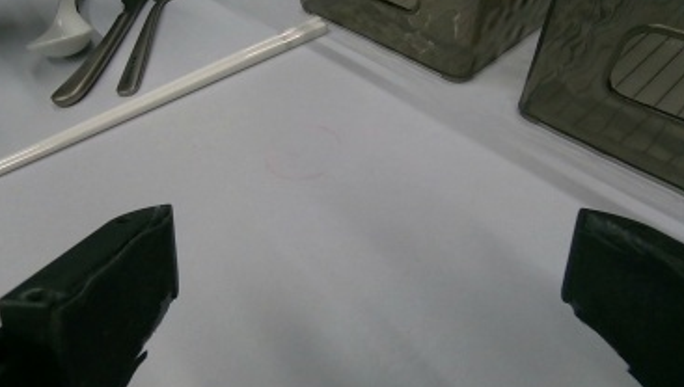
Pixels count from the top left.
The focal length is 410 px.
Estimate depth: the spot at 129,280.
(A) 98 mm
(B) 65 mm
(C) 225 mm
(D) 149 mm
(B)
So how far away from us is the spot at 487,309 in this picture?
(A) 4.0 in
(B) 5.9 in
(B)
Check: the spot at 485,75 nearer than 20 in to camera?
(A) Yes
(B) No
(A)
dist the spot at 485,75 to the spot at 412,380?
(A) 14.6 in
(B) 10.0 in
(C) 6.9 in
(C)
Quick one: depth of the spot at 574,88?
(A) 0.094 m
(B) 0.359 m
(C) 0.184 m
(C)
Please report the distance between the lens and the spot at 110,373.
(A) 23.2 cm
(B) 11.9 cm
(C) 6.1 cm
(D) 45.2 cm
(C)
